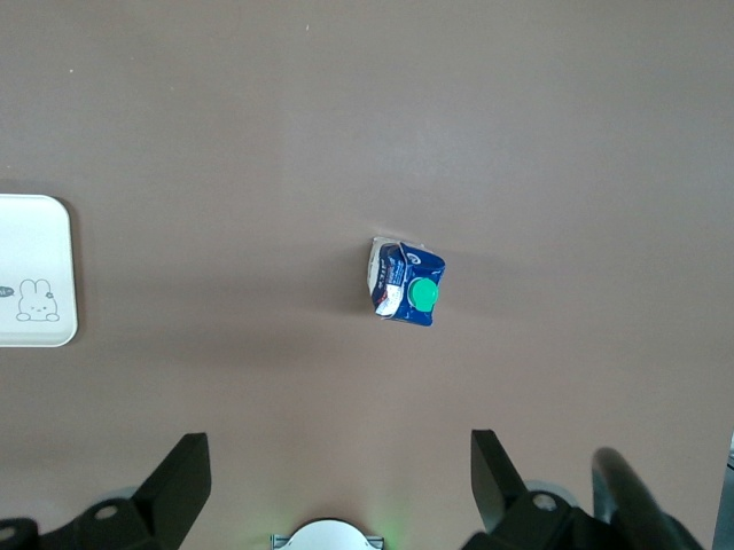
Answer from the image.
From the camera, how far is the spot at pixel (110, 109)? Use inches. Number only.
Answer: 24.1
Estimate the distance from the camera to the spot at pixel (681, 187). Use inches. Number only.
Answer: 26.6
How far away from the viewer does the spot at pixel (602, 138) sit? Use inches. Number only.
Answer: 25.9
Does the spot at pixel (299, 47) fall at a range of less than 15 inches from the camera? (yes/no)
Answer: No.
Estimate, in the real 3D scene, the distance from the spot at pixel (672, 466) to the spot at pixel (681, 187). Use inches. Number only.
Answer: 18.5
